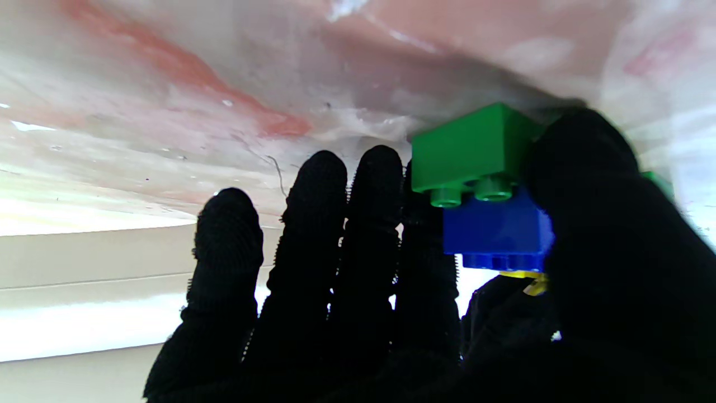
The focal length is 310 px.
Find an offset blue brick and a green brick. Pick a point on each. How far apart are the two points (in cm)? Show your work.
Offset blue brick: pixel (498, 231), depth ≈ 9.3 cm
Green brick: pixel (468, 153), depth ≈ 8.5 cm
Difference across the image ≈ 2.6 cm
Depth difference = 9.3 − 8.5 = 0.8 cm
Distance = √(difference across the image² + depth difference²) = √(2.6² + 0.8²) = 2.7 cm
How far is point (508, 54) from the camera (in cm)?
6.5
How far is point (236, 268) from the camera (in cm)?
9.3
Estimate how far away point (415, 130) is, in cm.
9.6
